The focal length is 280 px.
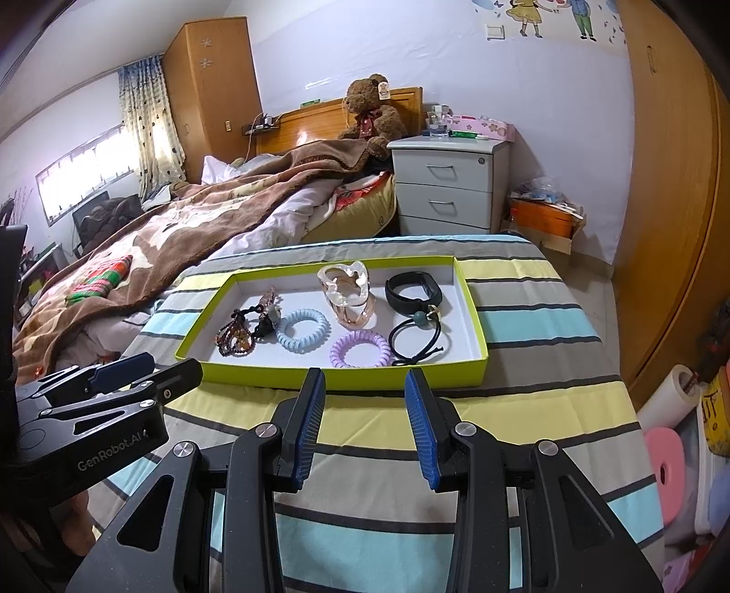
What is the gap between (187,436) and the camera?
192 mm

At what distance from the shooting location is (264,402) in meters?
0.218

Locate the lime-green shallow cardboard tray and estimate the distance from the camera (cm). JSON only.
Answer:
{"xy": [256, 372], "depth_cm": 21.2}

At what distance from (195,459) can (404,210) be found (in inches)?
44.52

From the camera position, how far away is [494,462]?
61 mm

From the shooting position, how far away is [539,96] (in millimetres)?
788

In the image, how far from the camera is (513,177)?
109.5 centimetres

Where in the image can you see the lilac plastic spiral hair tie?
(361,350)

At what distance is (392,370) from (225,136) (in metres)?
2.312

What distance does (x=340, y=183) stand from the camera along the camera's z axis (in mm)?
1006

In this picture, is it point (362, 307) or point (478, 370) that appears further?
point (362, 307)

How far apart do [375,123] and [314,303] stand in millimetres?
1048

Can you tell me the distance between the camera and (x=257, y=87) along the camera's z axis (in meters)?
1.686

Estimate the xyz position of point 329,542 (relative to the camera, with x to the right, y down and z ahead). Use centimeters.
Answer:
(-2.0, 14.5, 12.6)

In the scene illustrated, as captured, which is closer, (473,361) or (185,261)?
(473,361)

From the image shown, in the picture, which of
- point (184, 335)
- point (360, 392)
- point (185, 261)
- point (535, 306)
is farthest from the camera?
point (185, 261)

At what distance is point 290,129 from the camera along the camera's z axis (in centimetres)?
166.8

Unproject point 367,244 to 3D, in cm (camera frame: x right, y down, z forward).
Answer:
(0.7, -9.3, 41.4)

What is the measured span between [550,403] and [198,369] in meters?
0.253
